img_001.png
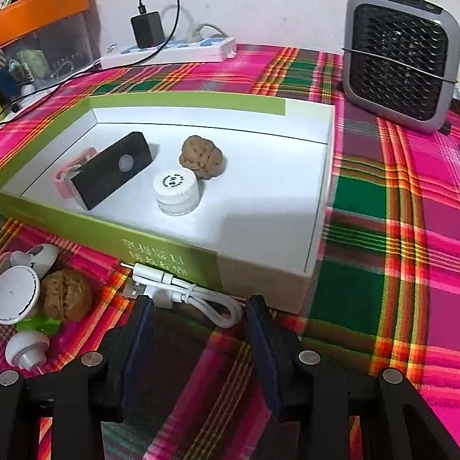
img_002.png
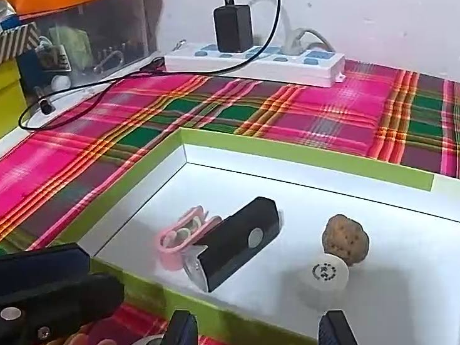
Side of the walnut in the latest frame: right.
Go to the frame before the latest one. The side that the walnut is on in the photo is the left.
